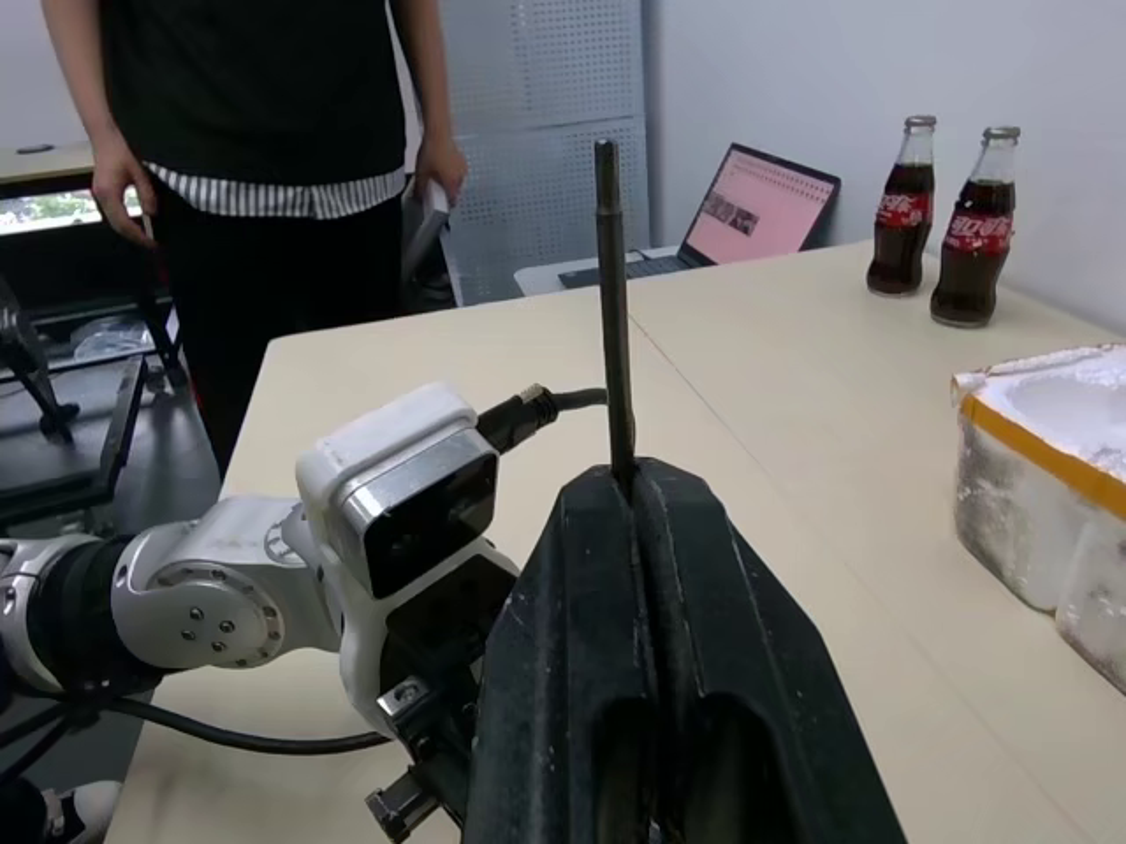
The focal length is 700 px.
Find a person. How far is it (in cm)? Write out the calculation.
Pixel: (263, 157)
Opposite edges: (131, 240), (460, 149)
Span in pixels = √((460 - 131)² + (240 - 149)²) = 341 px
True span ≈ 47.3 cm
Depth = focal length · true span / span in pixels = 700 · 47.3 / 341 = 97.1 cm
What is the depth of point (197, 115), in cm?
85.1
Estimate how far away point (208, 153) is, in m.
0.870
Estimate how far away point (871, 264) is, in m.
0.724
